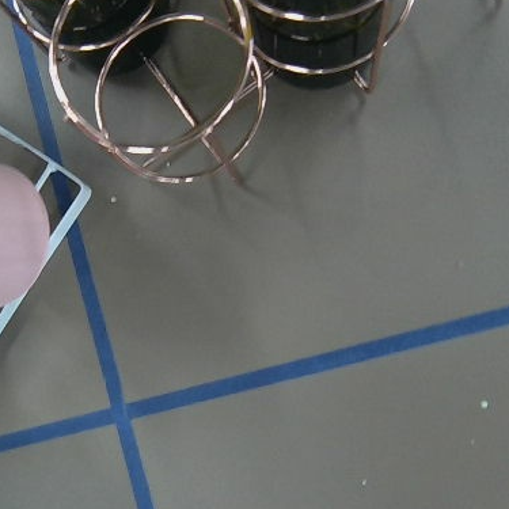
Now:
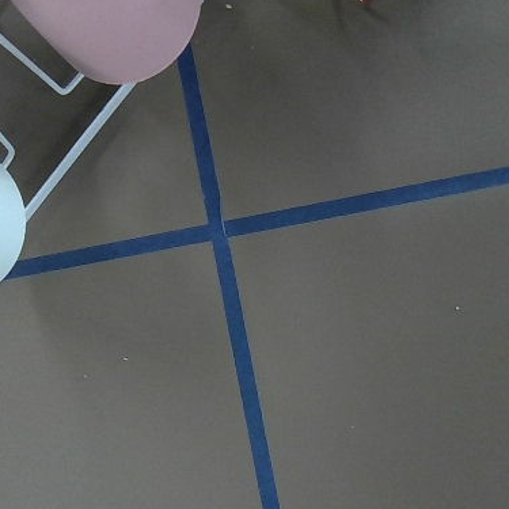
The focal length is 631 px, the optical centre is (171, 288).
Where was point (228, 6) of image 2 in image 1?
[113, 199]
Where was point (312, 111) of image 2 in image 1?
[201, 292]
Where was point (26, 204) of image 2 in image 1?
out of view
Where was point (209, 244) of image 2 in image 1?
[114, 427]
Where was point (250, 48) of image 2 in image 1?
[137, 235]
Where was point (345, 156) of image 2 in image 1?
[236, 334]
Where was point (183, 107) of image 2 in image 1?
[80, 297]
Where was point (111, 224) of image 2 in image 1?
[24, 412]
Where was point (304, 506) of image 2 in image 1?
out of view
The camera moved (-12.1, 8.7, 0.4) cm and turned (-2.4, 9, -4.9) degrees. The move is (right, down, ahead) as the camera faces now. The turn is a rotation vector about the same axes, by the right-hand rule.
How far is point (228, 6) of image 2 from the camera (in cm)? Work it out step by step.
Same point in image 1: (113, 199)
Lens distortion: small
Corrected for the turn = (113, 199) rotated by (2.4, -9, 4.9) degrees = (19, 160)
Parallax in x = 19 - 228 = -209 px
Pixels from centre = 19 - 171 = -152 px
Depth = (focal length × move right - pixels from centre × move ahead) / parallax = (631 × (-12.1) - (-152) × 0.4) / (-209) = (-7635.1 - (-60.8)) / (-209) = -7574.3 / (-209) = 36.2 cm
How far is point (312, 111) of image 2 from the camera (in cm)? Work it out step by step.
Same point in image 1: (201, 292)
Lens distortion: small
Corrected for the turn = (201, 292) rotated by (2.4, -9, 4.9) degrees = (102, 264)
Parallax in x = 102 - 312 = -210 px
Pixels from centre = 102 - 171 = -69 px
Depth = (focal length × move right - pixels from centre × move ahead) / parallax = (631 × (-12.1) - (-69) × 0.4) / (-210) = (-7635.1 - (-27.6)) / (-210) = -7607.5 / (-210) = 36.2 cm
